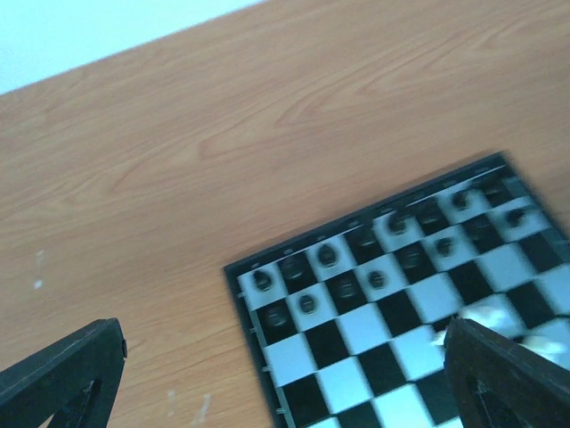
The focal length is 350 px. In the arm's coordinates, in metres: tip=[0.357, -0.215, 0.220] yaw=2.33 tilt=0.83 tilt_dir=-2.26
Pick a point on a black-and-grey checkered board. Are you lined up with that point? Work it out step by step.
Black-and-grey checkered board: at (345, 356)
Going straight down, the gripper lands at: (318, 352)
Offset right in the picture ≈ 0.021 m
Offset up in the picture ≈ -0.003 m
Picture right, in the arm's axes = (cos(yaw), sin(yaw)) = (cos(2.33), sin(2.33)) = (-0.688, 0.725)
Picture up, in the arm's axes = (-sin(yaw), cos(yaw)) = (-0.725, -0.688)
Move = offset right · picture right + offset up · picture up = 0.021 · (-0.688, 0.725) + (-0.003) · (-0.725, -0.688) = (-0.012, 0.017) m
Goal = tip + move = (0.357, -0.215) + (-0.012, 0.017) = (0.345, -0.198) m
Length of the move = √((-0.012)² + 0.017²) = 0.021 m
Lined up (within 0.02 m)? 0.021 ≥ 0.02, so no
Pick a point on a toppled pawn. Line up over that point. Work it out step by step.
Toppled pawn: at (327, 258)
Going straight down, the gripper lands at: (318, 352)
Offset right in the picture ≈ 0.011 m
Offset up in the picture ≈ 0.075 m
Picture right, in the arm's axes = (cos(yaw), sin(yaw)) = (cos(2.33), sin(2.33)) = (-0.688, 0.725)
Picture up, in the arm's axes = (-sin(yaw), cos(yaw)) = (-0.725, -0.688)
Move = offset right · picture right + offset up · picture up = 0.011 · (-0.688, 0.725) + 0.075 · (-0.725, -0.688) = (-0.062, -0.044) m
Goal = tip + move = (0.357, -0.215) + (-0.062, -0.044) = (0.295, -0.259) m
Length of the move = √((-0.062)² + (-0.044)²) = 0.076 m
Lined up before the move (within 0.02 m)? 0.076 ≥ 0.02, so no
